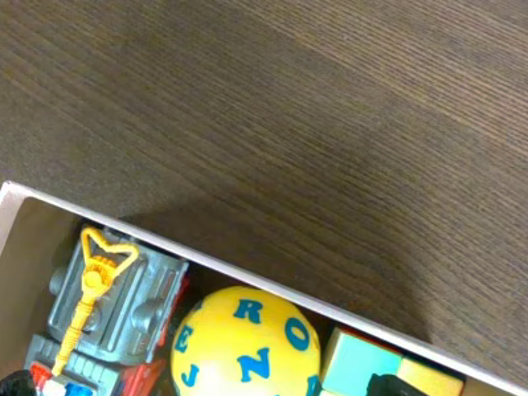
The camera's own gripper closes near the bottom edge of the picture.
Question: How far does the yellow ball lie from the point of view of this shot in centimeters? Tell me briefly.
Answer: The depth is 16.6 centimetres.

Question: Where's the yellow ball relative to the claw, left or right? Tell me briefly.
Answer: Going by the photo, right.

